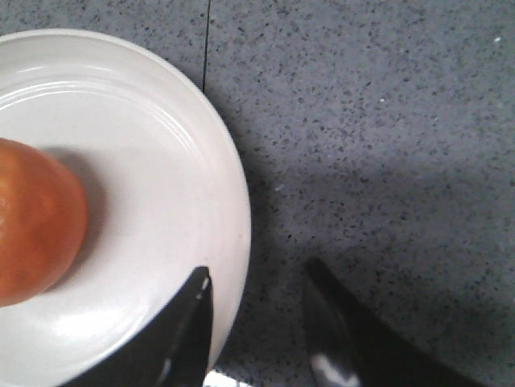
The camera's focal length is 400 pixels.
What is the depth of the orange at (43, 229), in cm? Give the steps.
Actual span ≈ 5.8 cm
Edge pixels: (43, 153), (43, 290)
Span in pixels = 290 - 153 = 137 px
Distance = focal length × actual span / span in pixels = 400 × 5.8 / 137 = 16.9 cm
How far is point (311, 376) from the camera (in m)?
0.18
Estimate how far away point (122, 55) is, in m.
0.20
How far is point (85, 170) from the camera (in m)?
0.21
